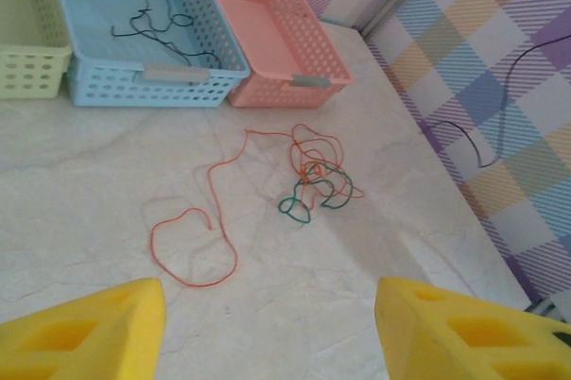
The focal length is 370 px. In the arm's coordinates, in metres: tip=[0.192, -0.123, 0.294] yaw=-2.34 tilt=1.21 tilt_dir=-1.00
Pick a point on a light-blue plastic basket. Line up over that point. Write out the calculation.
Light-blue plastic basket: pixel (149, 98)
Spot straight below the gripper: below the picture
Error right in the picture ≈ -0.018 m
Error up in the picture ≈ 0.310 m
Picture right, in the arm's axes = (cos(yaw), sin(yaw)) = (cos(-2.34), sin(-2.34)) = (-0.696, -0.718)
Picture up, in the arm's axes = (-sin(yaw), cos(yaw)) = (0.718, -0.696)
Move = error right × picture right + error up × picture up = -0.018 × (-0.696, -0.718) + 0.310 × (0.718, -0.696) = (0.235, -0.203) m
Goal = tip + move = (0.192, -0.123) + (0.235, -0.203) = (0.427, -0.326) m
Length of the move = √(0.235² + (-0.203)²) = 0.311 m
Lined up to begin with (within 0.02 m)? 0.311 ≥ 0.02, so no
